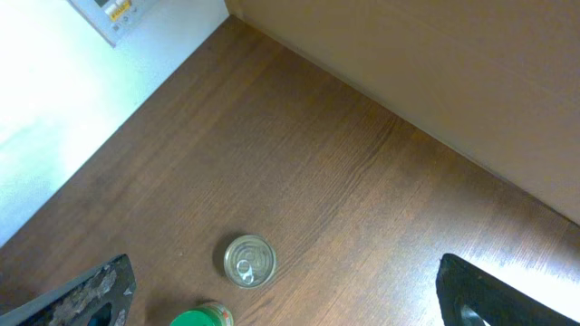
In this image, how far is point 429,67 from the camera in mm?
389

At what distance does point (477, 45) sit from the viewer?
1.051ft

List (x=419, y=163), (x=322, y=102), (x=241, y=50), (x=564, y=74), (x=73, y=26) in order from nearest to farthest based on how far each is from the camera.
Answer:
(x=564, y=74) → (x=73, y=26) → (x=419, y=163) → (x=322, y=102) → (x=241, y=50)

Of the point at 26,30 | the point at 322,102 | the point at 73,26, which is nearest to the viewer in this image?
the point at 26,30

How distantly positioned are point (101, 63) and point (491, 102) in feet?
1.83

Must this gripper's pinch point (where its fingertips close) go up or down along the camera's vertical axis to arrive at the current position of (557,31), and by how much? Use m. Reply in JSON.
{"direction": "up", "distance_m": 0.152}

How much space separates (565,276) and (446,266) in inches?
20.06

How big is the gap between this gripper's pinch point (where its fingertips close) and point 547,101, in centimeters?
37.6

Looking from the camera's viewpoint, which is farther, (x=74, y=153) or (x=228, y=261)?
(x=74, y=153)

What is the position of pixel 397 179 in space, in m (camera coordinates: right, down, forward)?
(0.182, 0.030, 0.486)

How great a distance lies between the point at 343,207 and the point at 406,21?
0.28m

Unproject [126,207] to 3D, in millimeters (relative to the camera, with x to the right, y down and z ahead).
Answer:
(-280, 80, 509)

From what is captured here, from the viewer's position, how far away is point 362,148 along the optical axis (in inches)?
19.97

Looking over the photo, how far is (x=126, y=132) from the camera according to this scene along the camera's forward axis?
553 millimetres

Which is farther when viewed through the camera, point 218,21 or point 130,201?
point 218,21

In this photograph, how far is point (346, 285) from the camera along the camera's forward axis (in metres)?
0.44

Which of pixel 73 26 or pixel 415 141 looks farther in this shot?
pixel 415 141

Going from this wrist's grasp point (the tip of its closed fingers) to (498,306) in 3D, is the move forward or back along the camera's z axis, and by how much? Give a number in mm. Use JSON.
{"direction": "back", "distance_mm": 32}

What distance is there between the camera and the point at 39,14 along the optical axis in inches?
13.79

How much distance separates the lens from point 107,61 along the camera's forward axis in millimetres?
457

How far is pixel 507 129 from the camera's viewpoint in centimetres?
38.5

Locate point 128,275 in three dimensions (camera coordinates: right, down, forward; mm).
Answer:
(-46, 33, 85)

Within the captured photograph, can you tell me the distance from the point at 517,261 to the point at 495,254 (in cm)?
3.2

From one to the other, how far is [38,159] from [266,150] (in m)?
0.36

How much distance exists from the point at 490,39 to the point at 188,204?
473mm

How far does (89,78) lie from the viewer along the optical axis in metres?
0.45

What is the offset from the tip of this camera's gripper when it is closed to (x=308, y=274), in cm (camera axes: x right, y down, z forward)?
(3.3, 13.9, 35.7)
